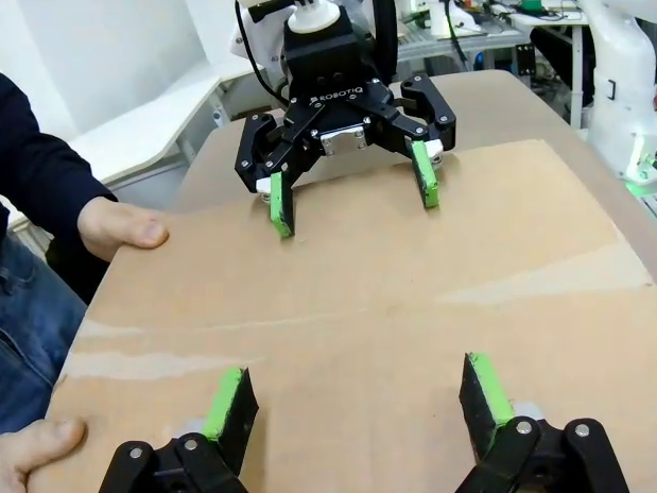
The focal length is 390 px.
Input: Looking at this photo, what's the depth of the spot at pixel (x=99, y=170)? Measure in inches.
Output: 31.6 in
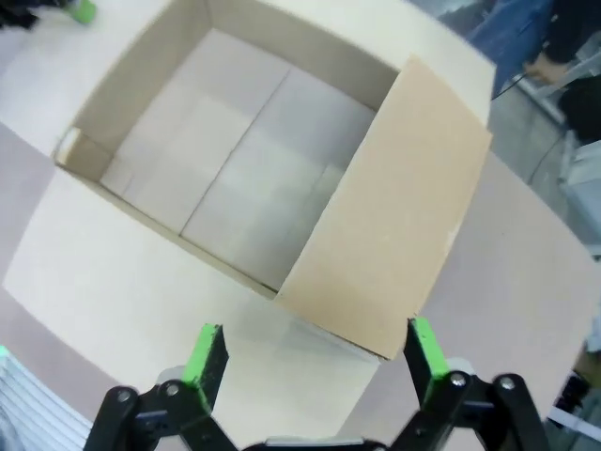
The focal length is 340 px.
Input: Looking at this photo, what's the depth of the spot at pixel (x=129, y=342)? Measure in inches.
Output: 9.8 in
